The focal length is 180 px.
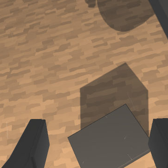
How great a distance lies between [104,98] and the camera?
1.054ft

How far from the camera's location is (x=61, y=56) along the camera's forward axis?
0.388 meters

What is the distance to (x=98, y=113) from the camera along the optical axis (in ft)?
1.022

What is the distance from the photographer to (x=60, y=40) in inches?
16.12

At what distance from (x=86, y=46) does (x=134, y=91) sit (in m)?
0.146

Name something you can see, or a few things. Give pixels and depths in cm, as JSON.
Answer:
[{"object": "block", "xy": [110, 141], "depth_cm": 21.6}]

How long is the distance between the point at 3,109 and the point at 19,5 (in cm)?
30.9

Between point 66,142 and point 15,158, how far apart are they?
0.750 feet

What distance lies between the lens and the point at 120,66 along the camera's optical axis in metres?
0.342

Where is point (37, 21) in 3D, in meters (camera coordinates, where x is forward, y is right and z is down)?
(0.457, -0.119, -0.161)

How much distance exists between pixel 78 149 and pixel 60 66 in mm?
199

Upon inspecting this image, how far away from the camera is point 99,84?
0.336 metres

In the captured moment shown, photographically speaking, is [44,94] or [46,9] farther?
[46,9]

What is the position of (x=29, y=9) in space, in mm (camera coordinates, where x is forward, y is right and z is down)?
(486, -147, -204)

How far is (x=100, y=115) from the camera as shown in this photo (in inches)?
12.16

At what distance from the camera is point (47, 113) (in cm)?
33.5
